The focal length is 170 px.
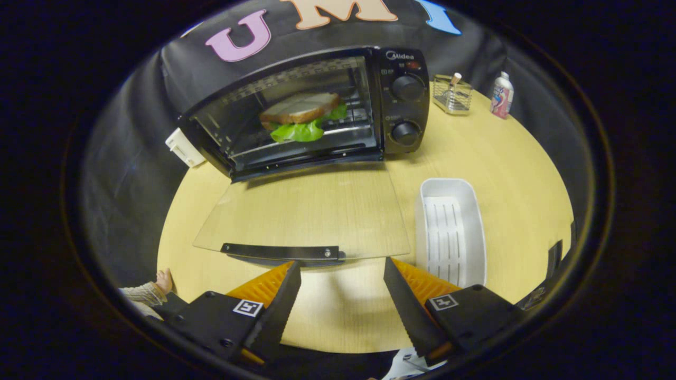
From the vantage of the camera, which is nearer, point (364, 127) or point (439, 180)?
point (439, 180)

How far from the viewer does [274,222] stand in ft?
0.835

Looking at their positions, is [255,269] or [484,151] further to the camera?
[484,151]

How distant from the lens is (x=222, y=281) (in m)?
0.206

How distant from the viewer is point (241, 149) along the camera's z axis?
280 mm

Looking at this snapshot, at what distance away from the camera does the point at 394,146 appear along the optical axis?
0.241 m

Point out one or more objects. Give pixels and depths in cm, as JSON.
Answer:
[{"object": "door handle", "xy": [280, 252], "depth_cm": 17.7}]

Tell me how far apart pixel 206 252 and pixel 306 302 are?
229 mm

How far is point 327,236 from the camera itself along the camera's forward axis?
0.741ft

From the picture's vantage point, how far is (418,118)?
0.632 feet

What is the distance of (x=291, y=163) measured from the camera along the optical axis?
0.275 meters

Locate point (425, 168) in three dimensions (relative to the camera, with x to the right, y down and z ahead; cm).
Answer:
(13.6, -5.4, 25.8)

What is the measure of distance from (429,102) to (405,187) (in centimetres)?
14.6

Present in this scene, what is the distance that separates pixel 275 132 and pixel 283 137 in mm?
19

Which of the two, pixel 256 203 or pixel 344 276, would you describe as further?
pixel 256 203

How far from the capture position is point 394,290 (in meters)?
0.111

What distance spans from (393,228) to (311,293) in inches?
5.59

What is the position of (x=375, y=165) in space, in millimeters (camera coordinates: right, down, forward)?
(55, -60, 279)
